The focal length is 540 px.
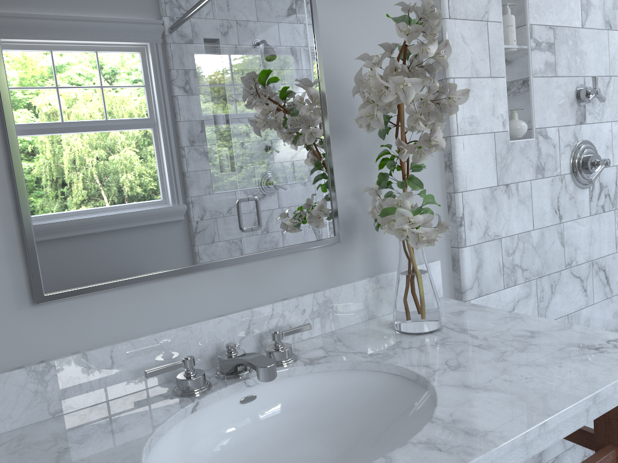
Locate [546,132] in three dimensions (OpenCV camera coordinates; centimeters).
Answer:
(187, -78, 422)

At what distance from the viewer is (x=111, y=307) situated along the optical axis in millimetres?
1085

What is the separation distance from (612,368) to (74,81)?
1.12 metres

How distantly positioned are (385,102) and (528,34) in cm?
399

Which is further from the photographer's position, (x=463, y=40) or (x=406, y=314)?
(x=463, y=40)

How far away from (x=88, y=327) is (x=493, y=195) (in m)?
3.75

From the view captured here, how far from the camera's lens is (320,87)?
50.7 inches

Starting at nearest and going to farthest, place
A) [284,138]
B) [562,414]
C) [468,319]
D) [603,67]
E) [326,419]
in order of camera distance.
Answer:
[562,414] < [326,419] < [284,138] < [468,319] < [603,67]

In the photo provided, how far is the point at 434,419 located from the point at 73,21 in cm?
95

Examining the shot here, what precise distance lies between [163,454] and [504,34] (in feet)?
15.1

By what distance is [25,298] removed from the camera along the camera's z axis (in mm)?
1001

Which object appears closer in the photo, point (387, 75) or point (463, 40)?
point (387, 75)

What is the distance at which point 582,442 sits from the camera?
110 centimetres

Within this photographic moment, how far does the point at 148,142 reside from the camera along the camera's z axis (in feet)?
3.55

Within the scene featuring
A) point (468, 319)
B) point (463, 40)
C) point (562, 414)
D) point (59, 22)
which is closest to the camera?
point (562, 414)

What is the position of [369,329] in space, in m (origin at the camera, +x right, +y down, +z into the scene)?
(0.15, 0.25, 1.34)

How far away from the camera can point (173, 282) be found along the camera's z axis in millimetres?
1150

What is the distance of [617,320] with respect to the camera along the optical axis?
145 inches

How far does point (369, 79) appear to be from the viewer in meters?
1.09

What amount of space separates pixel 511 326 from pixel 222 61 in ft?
2.92

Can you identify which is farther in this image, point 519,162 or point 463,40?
point 463,40

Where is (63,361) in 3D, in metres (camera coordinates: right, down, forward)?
(-0.47, 0.25, 1.02)

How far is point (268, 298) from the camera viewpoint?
1.28 m
